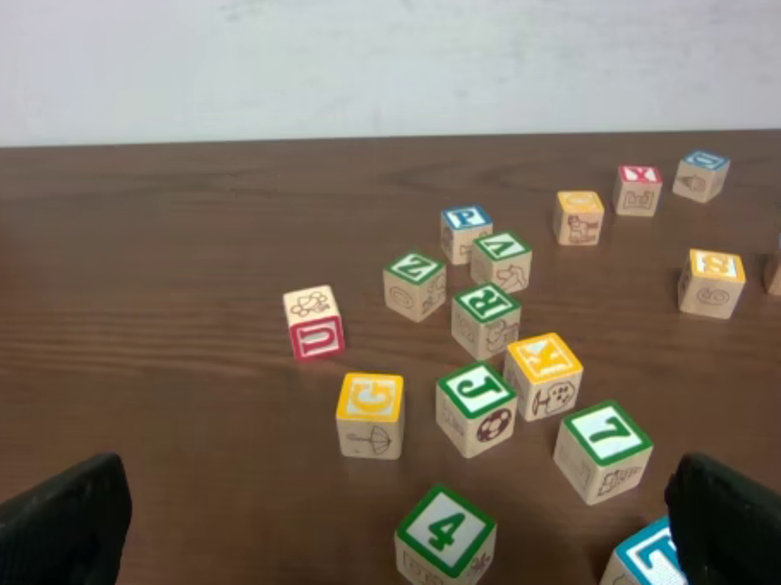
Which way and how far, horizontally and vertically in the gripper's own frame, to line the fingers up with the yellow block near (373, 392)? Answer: Left by 1.0 centimeters; down by 9.5 centimeters.
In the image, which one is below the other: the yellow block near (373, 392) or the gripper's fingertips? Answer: The gripper's fingertips.
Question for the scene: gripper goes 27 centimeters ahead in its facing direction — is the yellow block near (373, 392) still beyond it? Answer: Nope.
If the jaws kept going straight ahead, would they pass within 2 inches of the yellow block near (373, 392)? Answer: Nope.
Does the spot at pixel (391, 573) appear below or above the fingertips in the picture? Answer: Below.
